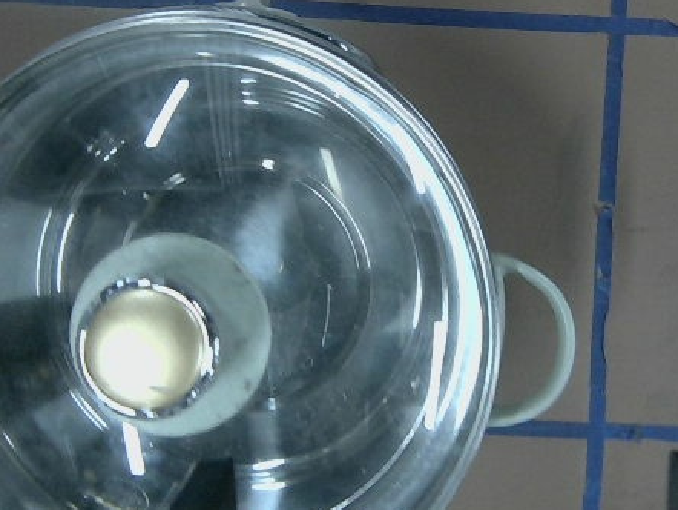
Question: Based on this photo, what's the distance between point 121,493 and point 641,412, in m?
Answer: 0.288

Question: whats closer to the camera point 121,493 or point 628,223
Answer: point 121,493

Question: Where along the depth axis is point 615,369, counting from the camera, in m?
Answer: 0.416

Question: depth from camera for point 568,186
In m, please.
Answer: 0.408

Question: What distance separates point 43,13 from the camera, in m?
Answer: 0.421

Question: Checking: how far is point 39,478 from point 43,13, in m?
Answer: 0.260

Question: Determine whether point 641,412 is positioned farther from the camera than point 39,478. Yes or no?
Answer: Yes.

